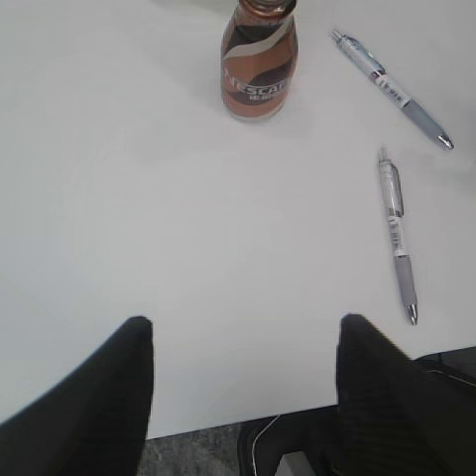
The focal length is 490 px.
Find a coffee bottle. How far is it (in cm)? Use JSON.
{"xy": [260, 45], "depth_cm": 32.4}
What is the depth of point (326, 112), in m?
0.432
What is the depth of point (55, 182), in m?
0.407
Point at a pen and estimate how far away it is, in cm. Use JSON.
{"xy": [348, 45], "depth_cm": 44.1}
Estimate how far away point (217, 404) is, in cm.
37.5
